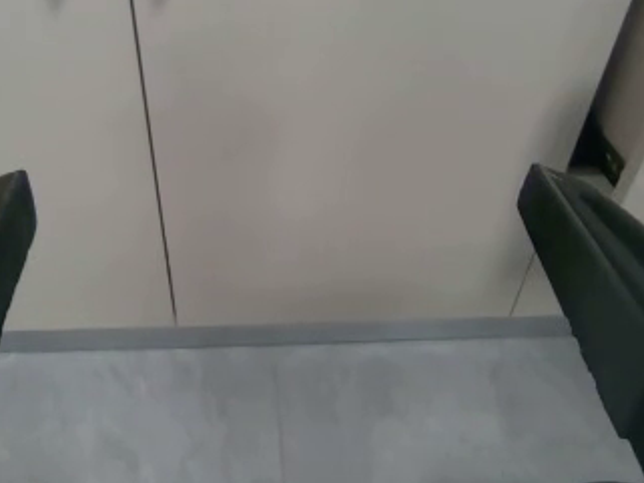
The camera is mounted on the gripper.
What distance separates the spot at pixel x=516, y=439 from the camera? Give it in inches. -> 32.2
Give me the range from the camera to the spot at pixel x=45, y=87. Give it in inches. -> 20.4
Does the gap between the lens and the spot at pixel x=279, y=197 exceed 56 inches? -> nope
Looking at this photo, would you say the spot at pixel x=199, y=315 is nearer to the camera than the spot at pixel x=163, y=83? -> nope
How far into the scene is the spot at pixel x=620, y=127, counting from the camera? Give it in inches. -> 24.7
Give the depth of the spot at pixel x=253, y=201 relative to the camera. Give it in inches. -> 25.1
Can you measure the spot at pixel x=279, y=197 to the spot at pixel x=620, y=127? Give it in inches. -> 12.5
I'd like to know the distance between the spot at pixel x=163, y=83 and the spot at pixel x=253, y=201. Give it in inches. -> 6.1
